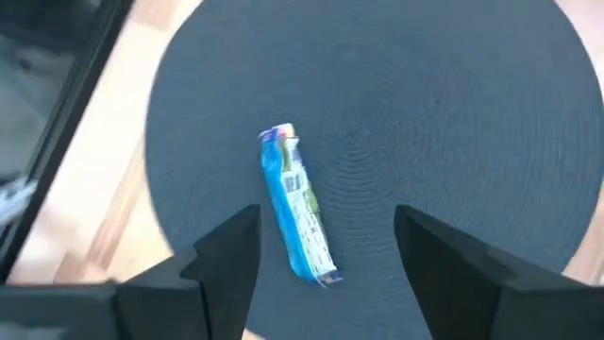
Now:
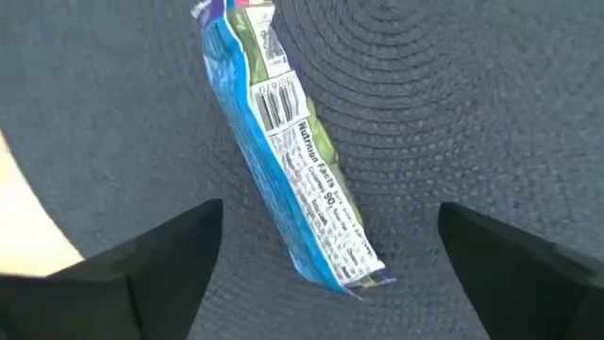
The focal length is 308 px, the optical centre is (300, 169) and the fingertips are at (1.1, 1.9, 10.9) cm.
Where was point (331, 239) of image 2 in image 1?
[311, 249]
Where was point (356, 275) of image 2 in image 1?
[321, 271]
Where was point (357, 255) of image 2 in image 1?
[322, 259]
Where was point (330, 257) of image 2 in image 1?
[309, 260]
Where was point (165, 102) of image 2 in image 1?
[235, 171]
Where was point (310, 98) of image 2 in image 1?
[310, 180]
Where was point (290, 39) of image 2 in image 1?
[304, 151]
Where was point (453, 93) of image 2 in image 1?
[379, 186]
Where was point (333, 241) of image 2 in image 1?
[311, 251]
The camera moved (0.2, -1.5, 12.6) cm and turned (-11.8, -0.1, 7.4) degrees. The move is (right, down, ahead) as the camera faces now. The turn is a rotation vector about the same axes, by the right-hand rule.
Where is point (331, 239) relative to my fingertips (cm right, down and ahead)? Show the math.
Same point in image 1: (311, 249)
Lens distortion: small
With the camera's turn undone = (311, 249) rotated by (11.8, 0.1, -7.4) degrees = (317, 182)
Disparity in y = 182 - 239 = -57 px
Pixels from centre = 182 - 169 = 13 px
Depth = (focal length × move down - pixels from centre × move ahead) / disparity = (308 × (-1.5) - 13 × 12.6) / (-57) = (-462 - 163.8) / (-57) = -625.8 / (-57) = 11.0 cm
Right of the camera = (x - centre x) × depth / focal length = (331 - 300) × 11.0 / 308 = 1.1 cm
Down from the camera = (y - centre y) × depth / focal length = (239 - 169) × 11.0 / 308 = 2.5 cm
From the fingertips = (right, down, depth) - fingertips = (1.1, 2.5, 11.0) - (1.1, 1.9, 10.9) = (0.0, 0.6, 0.1) cm
Between the fingers? yes
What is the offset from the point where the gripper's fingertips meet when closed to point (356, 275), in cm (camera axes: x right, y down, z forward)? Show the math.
Same point in image 1: (321, 271)
Lens distortion: small
With the camera's turn undone = (321, 271) rotated by (11.8, 0.1, -7.4) degrees = (329, 201)
Disparity in y = 201 - 275 = -74 px
Pixels from centre = 201 - 169 = 32 px
Depth = (focal length × move down - pixels from centre × move ahead) / disparity = (308 × (-1.5) - 32 × 12.6) / (-74) = (-462 - 403.2) / (-74) = -865.2 / (-74) = 11.7 cm
Right of the camera = (x - centre x) × depth / focal length = (356 - 300) × 11.7 / 308 = 2.1 cm
Down from the camera = (y - centre y) × depth / focal length = (275 - 169) × 11.7 / 308 = 4.0 cm
From the fingertips = (right, down, depth) - fingertips = (2.1, 4.0, 11.7) - (1.1, 1.9, 10.9) = (1.0, 2.1, 0.8) cm
Between the fingers? no
